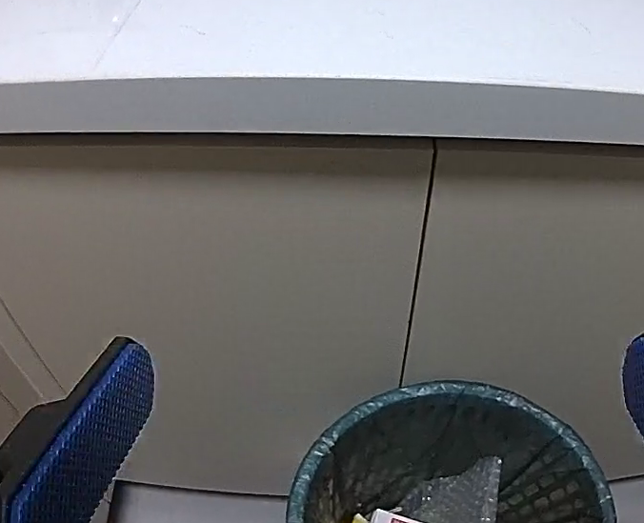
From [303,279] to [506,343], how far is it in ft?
0.654

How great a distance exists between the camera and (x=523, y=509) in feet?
1.859

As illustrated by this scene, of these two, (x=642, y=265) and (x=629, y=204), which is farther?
(x=642, y=265)

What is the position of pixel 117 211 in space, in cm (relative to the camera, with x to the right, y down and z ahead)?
(-15.0, -3.3, 41.1)

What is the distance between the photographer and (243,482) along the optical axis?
32.26 inches

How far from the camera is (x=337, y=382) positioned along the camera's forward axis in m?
0.576

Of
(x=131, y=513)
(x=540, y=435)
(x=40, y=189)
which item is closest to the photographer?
(x=40, y=189)

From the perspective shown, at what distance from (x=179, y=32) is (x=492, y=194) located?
0.231m

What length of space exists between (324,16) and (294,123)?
0.082m

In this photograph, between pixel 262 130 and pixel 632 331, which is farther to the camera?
pixel 632 331

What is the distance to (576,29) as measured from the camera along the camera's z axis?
34.3 cm

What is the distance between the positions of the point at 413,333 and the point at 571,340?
152 millimetres

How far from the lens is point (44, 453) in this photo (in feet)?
0.266

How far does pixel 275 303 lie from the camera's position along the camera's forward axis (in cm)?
48.2

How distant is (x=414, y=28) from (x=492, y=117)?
3.09 inches

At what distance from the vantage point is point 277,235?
0.421 m

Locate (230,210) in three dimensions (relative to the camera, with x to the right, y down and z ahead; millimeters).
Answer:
(-64, -35, 404)

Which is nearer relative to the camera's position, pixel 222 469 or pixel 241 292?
pixel 241 292

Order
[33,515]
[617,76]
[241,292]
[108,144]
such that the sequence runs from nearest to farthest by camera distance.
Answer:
1. [33,515]
2. [617,76]
3. [108,144]
4. [241,292]

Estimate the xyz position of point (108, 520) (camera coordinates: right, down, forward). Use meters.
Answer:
(-0.368, 0.446, 0.884)

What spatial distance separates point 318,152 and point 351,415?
0.262 m

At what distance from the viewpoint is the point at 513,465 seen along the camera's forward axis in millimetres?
560

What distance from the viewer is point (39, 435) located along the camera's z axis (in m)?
0.085
